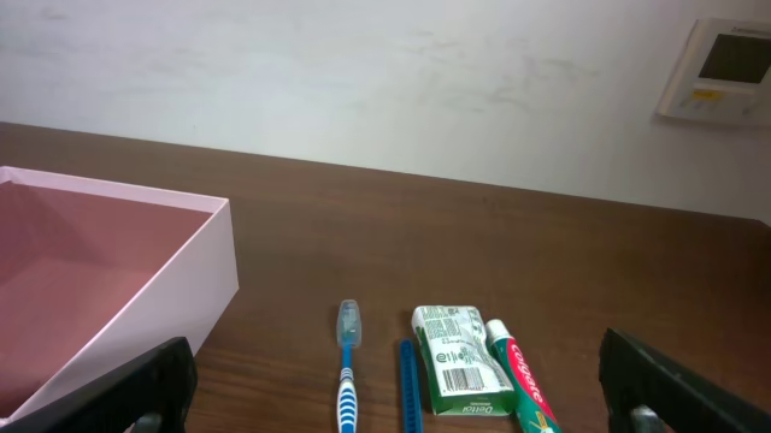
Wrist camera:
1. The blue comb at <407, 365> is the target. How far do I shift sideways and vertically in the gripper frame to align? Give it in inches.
right: 0.7 inches, down: 5.9 inches
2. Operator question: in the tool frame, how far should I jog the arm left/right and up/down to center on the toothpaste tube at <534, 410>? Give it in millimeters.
right: 99 millimeters, down: 151 millimeters
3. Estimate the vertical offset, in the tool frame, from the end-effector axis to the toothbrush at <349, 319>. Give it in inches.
down: 5.1 inches
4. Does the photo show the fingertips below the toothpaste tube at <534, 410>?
no
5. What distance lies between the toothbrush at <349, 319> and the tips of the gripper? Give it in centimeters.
21.9 centimeters
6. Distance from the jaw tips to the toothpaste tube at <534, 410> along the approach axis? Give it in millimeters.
107 millimeters
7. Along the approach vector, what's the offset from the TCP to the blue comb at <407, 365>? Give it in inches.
5.7 inches
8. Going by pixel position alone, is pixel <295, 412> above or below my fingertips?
below
